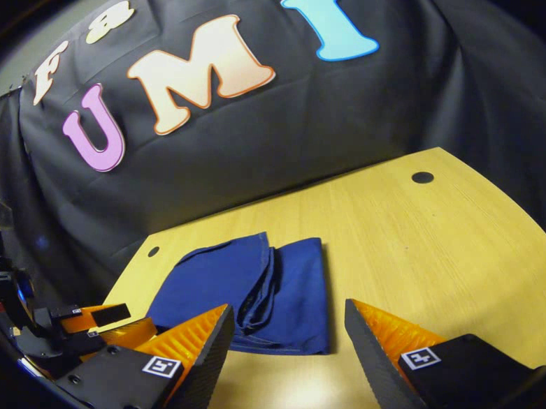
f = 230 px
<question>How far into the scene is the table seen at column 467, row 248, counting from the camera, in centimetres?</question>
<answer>24.5 cm</answer>
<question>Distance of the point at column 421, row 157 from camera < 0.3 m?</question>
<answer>No</answer>
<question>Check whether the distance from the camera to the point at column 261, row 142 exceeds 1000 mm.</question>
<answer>No</answer>
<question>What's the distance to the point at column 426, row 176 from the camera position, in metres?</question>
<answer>0.432 m</answer>
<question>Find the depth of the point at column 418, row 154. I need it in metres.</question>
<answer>0.526 m</answer>
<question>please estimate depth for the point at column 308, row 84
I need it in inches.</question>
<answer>18.4 in</answer>
